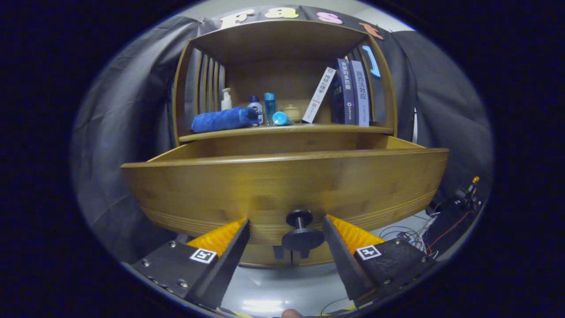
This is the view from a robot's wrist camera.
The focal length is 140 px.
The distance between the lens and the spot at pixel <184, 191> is 12.8 cm.
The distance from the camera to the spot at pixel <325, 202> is 13.4 cm.
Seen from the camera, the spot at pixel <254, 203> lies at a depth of 13.2 cm.
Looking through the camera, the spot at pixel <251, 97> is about 50.3 cm away.
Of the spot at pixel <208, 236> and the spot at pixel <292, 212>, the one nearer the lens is the spot at pixel <208, 236>.
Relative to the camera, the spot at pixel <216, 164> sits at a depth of 11.6 cm.
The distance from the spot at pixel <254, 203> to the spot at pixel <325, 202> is 7.0 cm.
